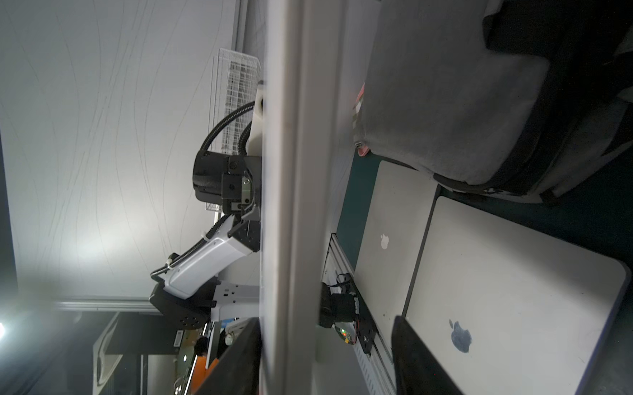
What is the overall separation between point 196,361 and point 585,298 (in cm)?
103.0

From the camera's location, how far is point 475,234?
12.18 inches

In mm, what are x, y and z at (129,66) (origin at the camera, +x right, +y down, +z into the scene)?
(-490, -320, 631)

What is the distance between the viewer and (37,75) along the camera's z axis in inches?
23.89

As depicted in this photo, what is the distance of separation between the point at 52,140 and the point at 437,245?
952 millimetres

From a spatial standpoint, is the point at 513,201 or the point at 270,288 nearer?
the point at 270,288

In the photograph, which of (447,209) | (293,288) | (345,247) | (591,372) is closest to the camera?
(293,288)

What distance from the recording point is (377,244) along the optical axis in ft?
1.734

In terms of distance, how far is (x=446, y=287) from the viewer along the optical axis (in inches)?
13.31

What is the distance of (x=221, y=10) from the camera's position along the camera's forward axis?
636 millimetres

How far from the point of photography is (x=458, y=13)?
0.252m

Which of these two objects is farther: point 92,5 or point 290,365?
point 92,5

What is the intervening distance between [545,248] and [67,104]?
3.268ft

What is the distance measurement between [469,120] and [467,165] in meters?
0.041

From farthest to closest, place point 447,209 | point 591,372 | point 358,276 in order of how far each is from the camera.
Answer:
point 358,276, point 447,209, point 591,372

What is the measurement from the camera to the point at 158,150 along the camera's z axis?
2.264ft

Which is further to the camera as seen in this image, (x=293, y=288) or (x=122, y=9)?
(x=122, y=9)

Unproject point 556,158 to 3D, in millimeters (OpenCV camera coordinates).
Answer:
(203, -30, 202)

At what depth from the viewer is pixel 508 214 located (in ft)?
0.900

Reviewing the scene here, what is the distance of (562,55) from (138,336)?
1.167 meters

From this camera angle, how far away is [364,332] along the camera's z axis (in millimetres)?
523

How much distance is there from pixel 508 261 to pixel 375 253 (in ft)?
0.941

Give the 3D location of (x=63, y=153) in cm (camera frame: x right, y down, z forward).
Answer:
(-68.5, -11.1, 65.5)
